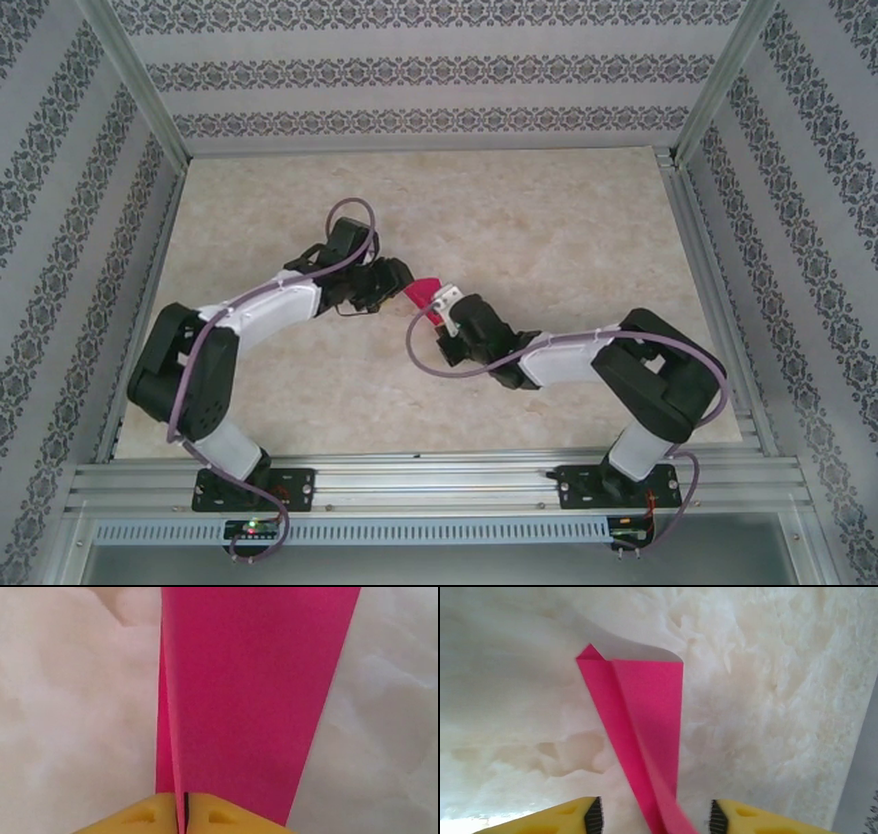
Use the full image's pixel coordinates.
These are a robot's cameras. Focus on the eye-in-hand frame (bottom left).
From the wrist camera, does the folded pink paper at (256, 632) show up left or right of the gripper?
right
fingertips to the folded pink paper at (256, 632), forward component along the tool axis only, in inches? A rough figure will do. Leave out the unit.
2
